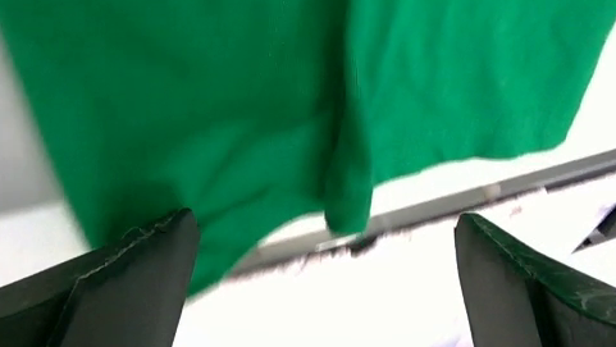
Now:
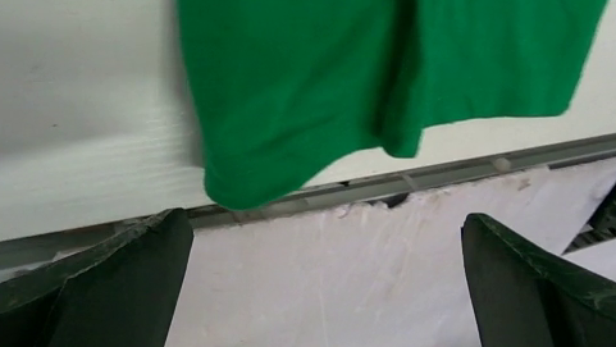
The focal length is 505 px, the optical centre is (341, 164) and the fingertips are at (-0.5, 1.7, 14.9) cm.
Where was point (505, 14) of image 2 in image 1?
[478, 53]
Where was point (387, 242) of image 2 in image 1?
[358, 281]
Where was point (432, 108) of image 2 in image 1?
[387, 163]
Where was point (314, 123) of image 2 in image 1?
[239, 200]
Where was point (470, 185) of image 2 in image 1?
[450, 218]
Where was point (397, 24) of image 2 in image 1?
[332, 87]
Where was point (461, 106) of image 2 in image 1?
[427, 155]
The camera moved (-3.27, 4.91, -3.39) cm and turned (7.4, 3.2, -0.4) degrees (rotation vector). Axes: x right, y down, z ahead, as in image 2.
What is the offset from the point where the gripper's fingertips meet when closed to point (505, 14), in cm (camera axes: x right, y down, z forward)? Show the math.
In image 1: (478, 53)
Lens distortion: small
With the camera's turn undone = (478, 53) rotated by (-7.4, -3.2, 0.4) degrees = (446, 122)
Parallax in y = 122 - 14 = 108 px
Pixels from centre = 122 - 164 = -42 px
Depth = (focal length · move down - pixels from centre · move ahead) / parallax = (505 · 4.91 - (-42) · (-3.39)) / 108 = (2479.55 - 142.38) / 108 = 2337.17 / 108 = 21.6 cm
Right of the camera = (x - centre x) · depth / focal length = (505 - 341) · 21.6 / 505 = 7.0 cm
Down from the camera = (y - centre y) · depth / focal length = (14 - 164) · 21.6 / 505 = -6.4 cm
Offset = (right, down, depth) - fingertips = (7.0, -6.4, 21.6) - (-0.5, 1.7, 14.9) = (7.5, -8.1, 6.7) cm
Would closing now pinch that exact spot? no
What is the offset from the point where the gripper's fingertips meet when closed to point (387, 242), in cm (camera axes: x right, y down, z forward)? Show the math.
In image 1: (358, 281)
Lens distortion: small
With the camera's turn undone = (358, 281) rotated by (-7.4, -3.2, 0.4) degrees = (329, 352)
Parallax in y = 352 - 242 = 110 px
Pixels from centre = 352 - 164 = 188 px
Depth = (focal length · move down - pixels from centre · move ahead) / parallax = (505 · 4.91 - 188 · (-3.39)) / 110 = (2479.55 - (-637.32)) / 110 = 3116.87 / 110 = 28.3 cm
Right of the camera = (x - centre x) · depth / focal length = (387 - 341) · 28.3 / 505 = 2.6 cm
Down from the camera = (y - centre y) · depth / focal length = (242 - 164) · 28.3 / 505 = 4.4 cm
Offset = (right, down, depth) - fingertips = (2.6, 4.4, 28.3) - (-0.5, 1.7, 14.9) = (3.1, 2.7, 13.4) cm
Would closing now pinch that exact spot? no
